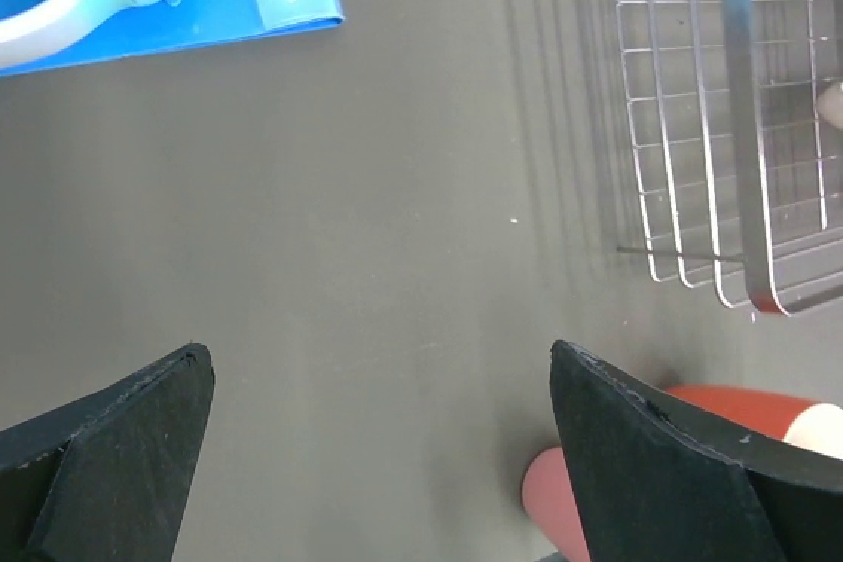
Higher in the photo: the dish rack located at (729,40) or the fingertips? the dish rack located at (729,40)
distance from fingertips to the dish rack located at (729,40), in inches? 10
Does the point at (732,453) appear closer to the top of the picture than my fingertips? no
